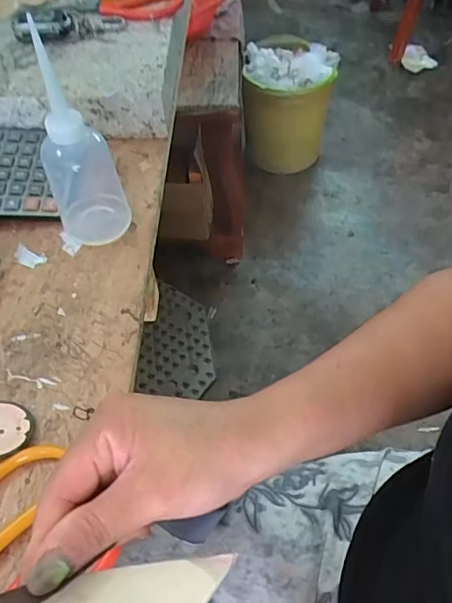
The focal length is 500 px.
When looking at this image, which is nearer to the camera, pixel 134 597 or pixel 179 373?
pixel 134 597

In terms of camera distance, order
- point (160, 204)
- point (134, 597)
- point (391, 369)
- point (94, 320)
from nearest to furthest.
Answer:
point (134, 597) → point (391, 369) → point (94, 320) → point (160, 204)

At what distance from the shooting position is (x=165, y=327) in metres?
1.269

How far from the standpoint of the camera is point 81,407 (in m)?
0.393

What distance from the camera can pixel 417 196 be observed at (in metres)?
1.515

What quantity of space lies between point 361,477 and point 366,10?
8.348 feet

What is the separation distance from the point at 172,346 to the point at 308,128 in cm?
81.7

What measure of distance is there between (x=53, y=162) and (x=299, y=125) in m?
1.233

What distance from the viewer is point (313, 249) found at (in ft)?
4.652

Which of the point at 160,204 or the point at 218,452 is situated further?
the point at 160,204

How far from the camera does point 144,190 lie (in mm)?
534

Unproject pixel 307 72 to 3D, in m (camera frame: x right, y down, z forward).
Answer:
(0.240, -0.670, 1.498)

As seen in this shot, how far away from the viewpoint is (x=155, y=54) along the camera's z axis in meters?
0.600

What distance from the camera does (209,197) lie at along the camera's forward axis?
1260 mm

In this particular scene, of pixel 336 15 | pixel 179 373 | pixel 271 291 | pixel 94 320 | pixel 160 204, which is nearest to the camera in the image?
pixel 94 320

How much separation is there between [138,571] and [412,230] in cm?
138.5

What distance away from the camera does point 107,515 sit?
218 mm

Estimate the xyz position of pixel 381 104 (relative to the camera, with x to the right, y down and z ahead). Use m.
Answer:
(0.574, -0.724, 1.869)

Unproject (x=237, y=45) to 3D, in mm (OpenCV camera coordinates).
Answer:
(28, -595, 1200)

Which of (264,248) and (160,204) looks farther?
(264,248)

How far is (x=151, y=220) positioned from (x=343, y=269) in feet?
3.066

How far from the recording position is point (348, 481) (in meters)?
0.466

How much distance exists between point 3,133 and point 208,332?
764 millimetres
